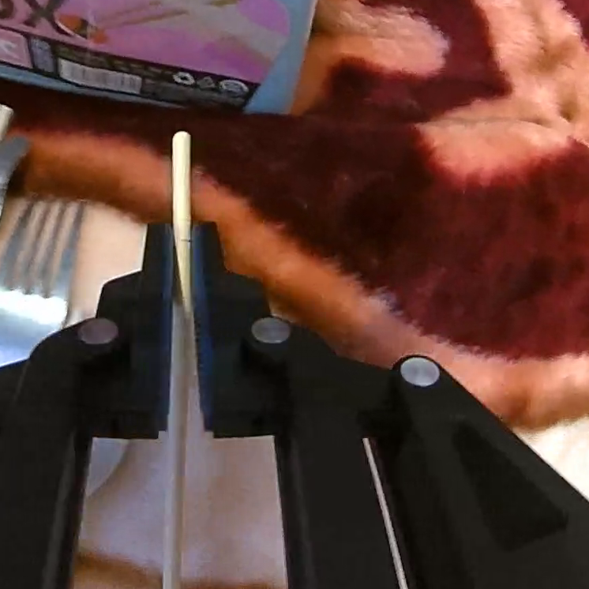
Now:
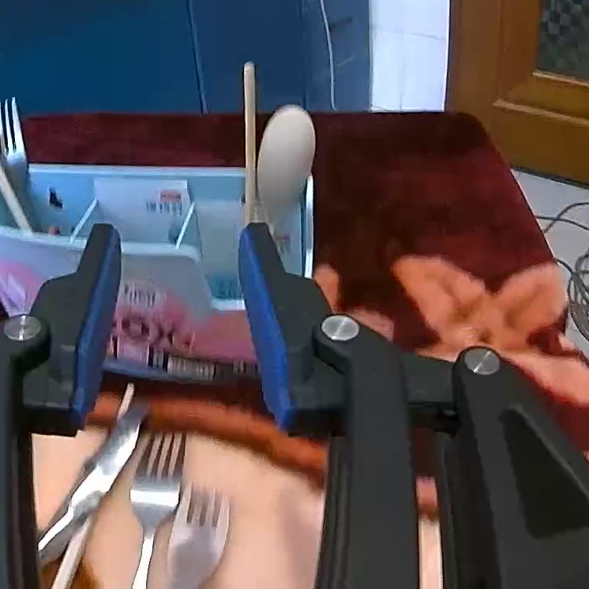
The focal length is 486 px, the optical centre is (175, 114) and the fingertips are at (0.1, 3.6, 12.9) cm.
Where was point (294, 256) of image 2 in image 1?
out of view
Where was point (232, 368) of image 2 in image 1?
[173, 79]
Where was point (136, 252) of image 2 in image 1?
out of view
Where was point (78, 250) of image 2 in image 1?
out of view
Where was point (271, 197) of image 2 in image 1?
out of view
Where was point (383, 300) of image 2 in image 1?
[434, 2]
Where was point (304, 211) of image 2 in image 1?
out of view
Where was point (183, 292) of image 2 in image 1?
out of view
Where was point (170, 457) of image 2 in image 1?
[54, 248]
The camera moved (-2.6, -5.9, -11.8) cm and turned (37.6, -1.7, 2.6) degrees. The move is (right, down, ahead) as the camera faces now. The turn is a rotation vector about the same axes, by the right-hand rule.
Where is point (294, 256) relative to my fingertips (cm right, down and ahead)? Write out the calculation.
Match in image 1: out of view, so can't triangulate
Estimated depth ≈ 26.2 cm
Right of the camera ≈ 6.7 cm
Down from the camera ≈ 8.0 cm
From the fingertips = (right, down, depth) - fingertips = (6.7, 8.0, 26.2) - (0.1, 3.6, 12.9) = (6.6, 4.4, 13.3) cm
Between the fingers? no
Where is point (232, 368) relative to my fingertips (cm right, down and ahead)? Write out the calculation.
Match in image 1: (173, 79)
Lens distortion: too large to triangulate
Estimated depth ≈ 24.0 cm
Right of the camera ≈ 3.1 cm
Down from the camera ≈ 13.9 cm
From the fingertips = (right, down, depth) - fingertips = (3.1, 13.9, 24.0) - (0.1, 3.6, 12.9) = (3.0, 10.3, 11.1) cm
Between the fingers? no
